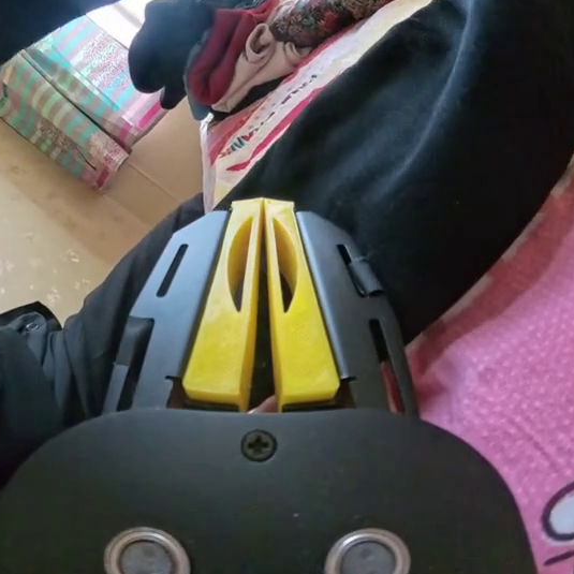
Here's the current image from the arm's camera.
* **point (30, 194) or point (93, 184) farther away:** Point (93, 184)
* **point (71, 216) z distance from camera:** 110.4 cm
* **point (5, 232) depth estimate:** 74.9 cm
* **point (221, 172) depth:** 38.8 cm
